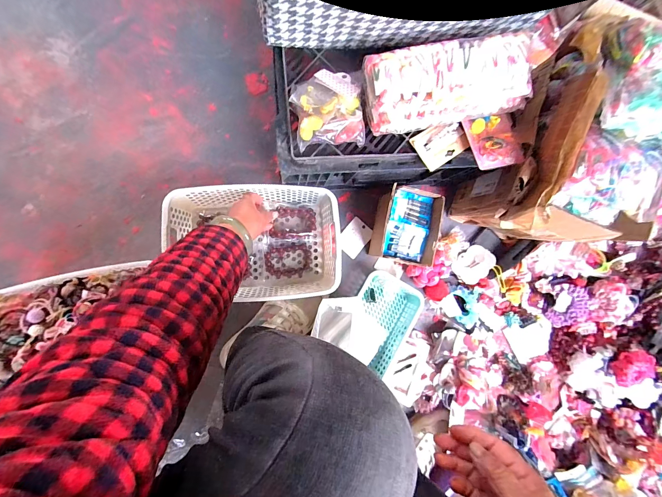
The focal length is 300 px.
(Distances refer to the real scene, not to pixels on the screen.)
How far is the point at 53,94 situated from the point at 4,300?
38.1cm

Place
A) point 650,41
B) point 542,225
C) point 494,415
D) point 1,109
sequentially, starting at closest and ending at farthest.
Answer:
1. point 650,41
2. point 542,225
3. point 1,109
4. point 494,415

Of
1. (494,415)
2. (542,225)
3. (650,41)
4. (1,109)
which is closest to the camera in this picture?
(650,41)

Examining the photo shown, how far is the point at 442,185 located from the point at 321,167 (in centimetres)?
31.4

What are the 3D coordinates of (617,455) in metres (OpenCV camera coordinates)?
(0.620, 0.448, 0.655)

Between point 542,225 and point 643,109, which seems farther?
point 542,225

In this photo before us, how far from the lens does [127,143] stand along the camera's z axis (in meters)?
0.580

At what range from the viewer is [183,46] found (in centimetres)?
60.2

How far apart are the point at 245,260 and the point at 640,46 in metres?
0.563

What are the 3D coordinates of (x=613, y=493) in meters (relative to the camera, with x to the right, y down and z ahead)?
(0.599, 0.519, 0.642)

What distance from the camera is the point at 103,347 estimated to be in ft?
0.665

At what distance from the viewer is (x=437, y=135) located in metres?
0.476

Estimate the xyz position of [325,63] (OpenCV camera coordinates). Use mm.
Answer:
(-8, -282, 462)

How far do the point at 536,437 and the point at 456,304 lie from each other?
33.7 centimetres

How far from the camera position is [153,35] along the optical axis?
1.922 ft

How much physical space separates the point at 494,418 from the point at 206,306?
27.05 inches

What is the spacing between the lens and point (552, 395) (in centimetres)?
71.8

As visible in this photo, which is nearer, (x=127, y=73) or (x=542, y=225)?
(x=542, y=225)

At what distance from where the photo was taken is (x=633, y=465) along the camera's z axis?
2.106 feet

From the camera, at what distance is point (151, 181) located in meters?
0.586

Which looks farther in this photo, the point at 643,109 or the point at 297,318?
the point at 297,318

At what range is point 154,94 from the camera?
58.0cm

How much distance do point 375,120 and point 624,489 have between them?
90.8cm
